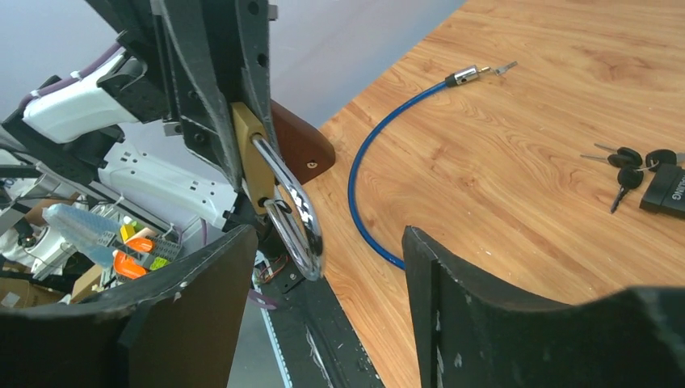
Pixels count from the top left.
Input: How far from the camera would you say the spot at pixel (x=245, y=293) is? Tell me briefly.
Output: 134 mm or so.
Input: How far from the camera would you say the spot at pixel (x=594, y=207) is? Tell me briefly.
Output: 423 mm or so.
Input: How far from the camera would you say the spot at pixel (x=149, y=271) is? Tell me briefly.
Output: 802 mm or so.
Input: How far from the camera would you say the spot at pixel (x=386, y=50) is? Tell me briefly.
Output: 869 mm or so.
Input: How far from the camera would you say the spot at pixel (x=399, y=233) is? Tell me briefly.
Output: 552 mm or so.
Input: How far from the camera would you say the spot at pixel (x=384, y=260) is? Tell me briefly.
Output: 536 mm or so.
